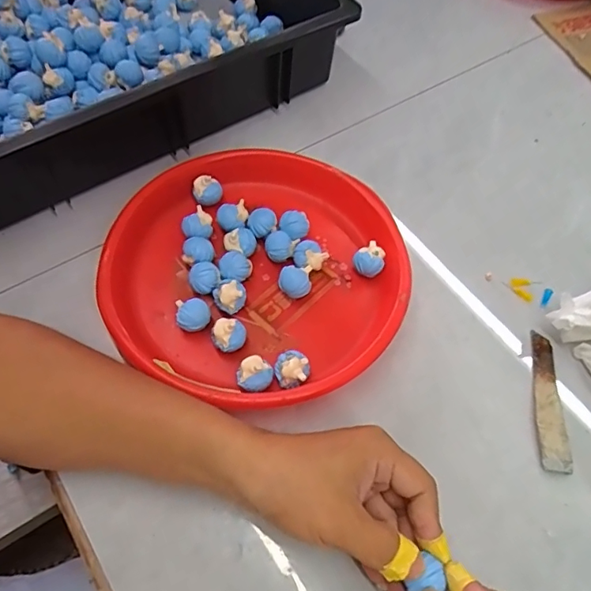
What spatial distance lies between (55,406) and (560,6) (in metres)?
0.784

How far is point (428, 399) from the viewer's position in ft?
1.338

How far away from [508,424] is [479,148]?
303mm

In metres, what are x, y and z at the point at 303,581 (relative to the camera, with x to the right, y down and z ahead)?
(0.006, 0.192, 0.337)

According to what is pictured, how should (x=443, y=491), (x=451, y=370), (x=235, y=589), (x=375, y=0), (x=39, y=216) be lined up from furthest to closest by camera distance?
(x=375, y=0) > (x=39, y=216) > (x=451, y=370) > (x=443, y=491) > (x=235, y=589)

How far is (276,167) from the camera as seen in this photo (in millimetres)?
490

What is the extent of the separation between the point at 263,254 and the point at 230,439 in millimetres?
196

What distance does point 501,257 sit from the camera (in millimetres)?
477

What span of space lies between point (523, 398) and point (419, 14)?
1.708 ft

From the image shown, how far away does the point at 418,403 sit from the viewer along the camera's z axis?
405 mm

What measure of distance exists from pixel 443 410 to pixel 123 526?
255mm

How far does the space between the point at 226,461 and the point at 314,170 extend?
29.1 cm

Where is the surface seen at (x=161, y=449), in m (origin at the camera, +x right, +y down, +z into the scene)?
(-0.087, 0.100, 0.327)

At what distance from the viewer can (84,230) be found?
0.466 meters

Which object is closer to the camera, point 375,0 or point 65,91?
point 65,91

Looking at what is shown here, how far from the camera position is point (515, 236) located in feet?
1.604

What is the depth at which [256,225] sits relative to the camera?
45.4 cm

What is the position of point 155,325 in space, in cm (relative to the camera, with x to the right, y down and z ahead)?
(-11.9, 2.5, 42.6)

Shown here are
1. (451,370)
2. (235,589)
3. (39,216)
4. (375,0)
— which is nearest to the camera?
(235,589)

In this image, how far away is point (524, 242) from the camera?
0.487m

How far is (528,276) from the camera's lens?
1.532ft

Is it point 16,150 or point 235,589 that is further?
point 16,150

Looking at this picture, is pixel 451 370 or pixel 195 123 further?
pixel 195 123
